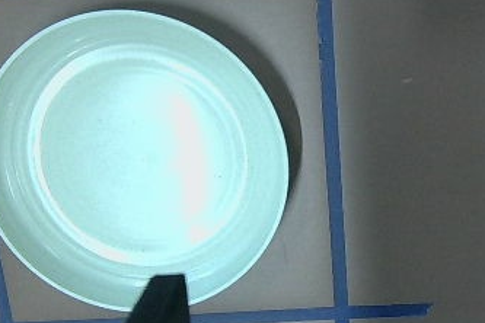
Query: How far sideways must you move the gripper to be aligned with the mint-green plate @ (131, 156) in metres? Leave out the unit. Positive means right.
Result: -0.16
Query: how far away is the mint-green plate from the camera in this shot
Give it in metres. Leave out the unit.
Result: 0.45
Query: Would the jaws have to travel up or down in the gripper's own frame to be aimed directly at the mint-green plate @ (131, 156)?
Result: down
